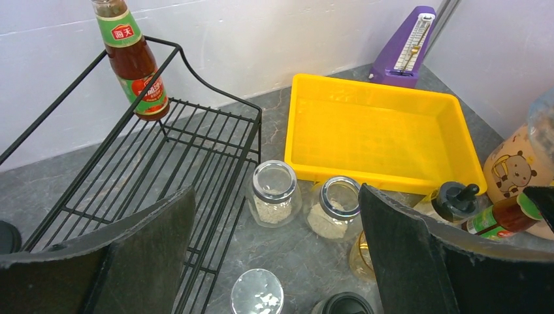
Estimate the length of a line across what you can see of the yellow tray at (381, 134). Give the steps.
Actual span ≈ 37.2 cm
Edges: (288, 124), (474, 147)
Span in the image = √((474 - 288)² + (147 - 124)²) = 187 px
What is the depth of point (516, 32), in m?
0.610
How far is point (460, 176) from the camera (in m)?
0.562
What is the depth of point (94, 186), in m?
0.508
